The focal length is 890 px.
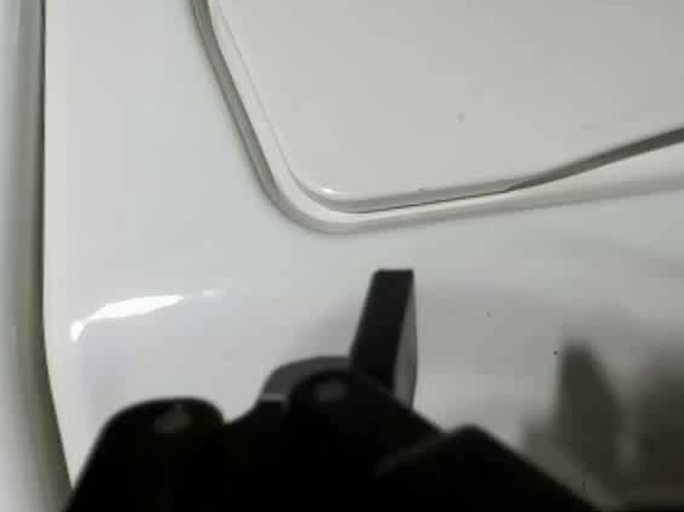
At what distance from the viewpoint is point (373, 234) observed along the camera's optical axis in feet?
1.06

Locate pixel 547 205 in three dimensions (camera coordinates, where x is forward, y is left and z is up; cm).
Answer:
(32.3, -7.6, 1.8)

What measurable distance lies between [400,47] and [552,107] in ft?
0.21

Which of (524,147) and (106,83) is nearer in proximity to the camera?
(524,147)

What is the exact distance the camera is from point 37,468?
329mm

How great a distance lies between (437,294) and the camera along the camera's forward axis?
322 millimetres

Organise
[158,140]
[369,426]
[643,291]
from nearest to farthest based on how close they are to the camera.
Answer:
[369,426] → [643,291] → [158,140]

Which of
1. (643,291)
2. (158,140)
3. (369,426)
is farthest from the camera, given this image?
(158,140)

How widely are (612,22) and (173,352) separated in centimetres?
20.8

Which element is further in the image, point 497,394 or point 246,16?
point 246,16

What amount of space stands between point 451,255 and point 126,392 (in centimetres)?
12.1

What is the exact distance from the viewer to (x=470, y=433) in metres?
0.10

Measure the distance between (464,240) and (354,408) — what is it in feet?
0.69

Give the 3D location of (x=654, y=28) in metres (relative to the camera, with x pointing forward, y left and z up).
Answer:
(0.337, -0.124, 0.091)

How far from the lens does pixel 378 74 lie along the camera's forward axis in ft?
1.13

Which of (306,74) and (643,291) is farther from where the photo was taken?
(306,74)

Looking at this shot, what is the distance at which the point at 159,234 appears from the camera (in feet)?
1.09

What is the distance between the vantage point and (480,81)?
1.108 feet

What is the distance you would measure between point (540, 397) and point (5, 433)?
0.602ft

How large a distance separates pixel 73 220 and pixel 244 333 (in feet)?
0.24

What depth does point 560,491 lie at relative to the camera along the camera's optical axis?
0.295ft

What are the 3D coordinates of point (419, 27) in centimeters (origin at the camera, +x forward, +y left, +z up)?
(35.0, -3.1, 9.1)

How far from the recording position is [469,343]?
12.78 inches
